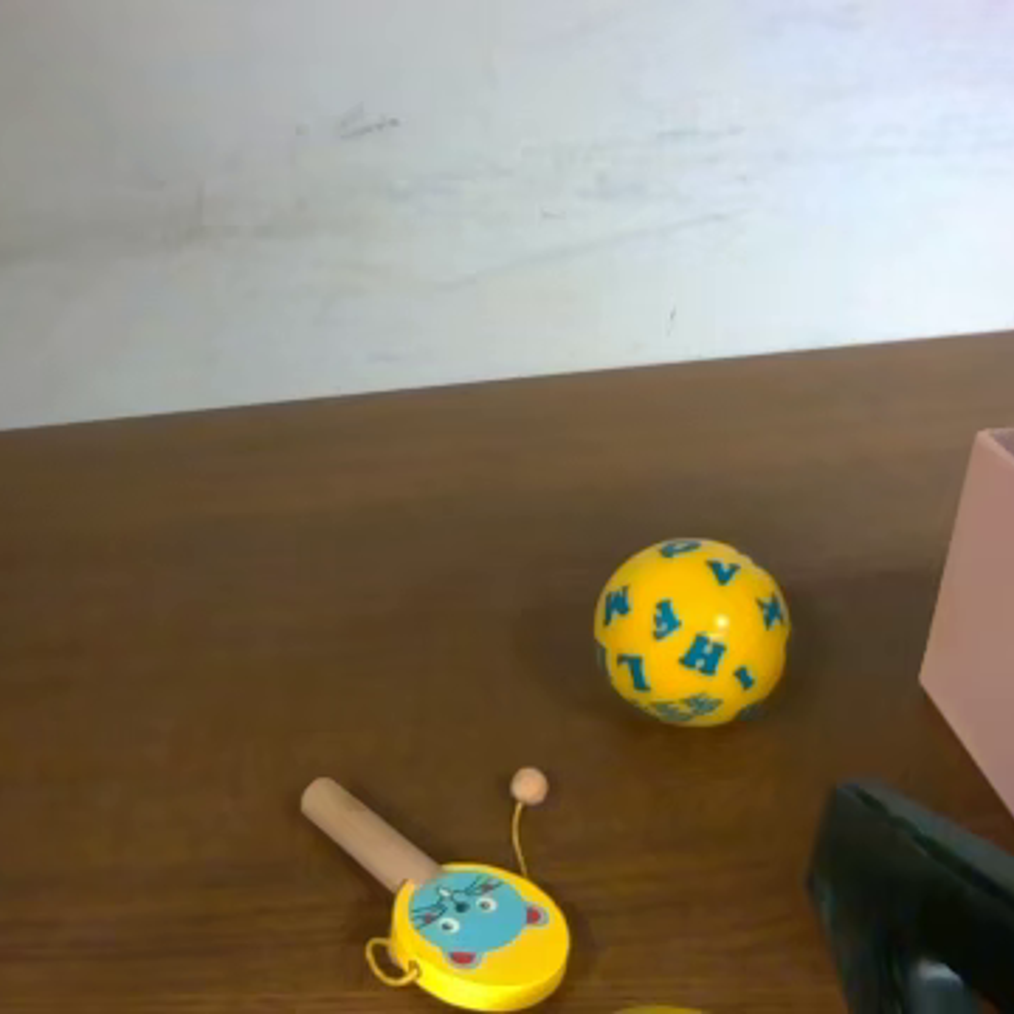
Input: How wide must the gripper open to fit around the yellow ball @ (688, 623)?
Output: about 6.5 cm
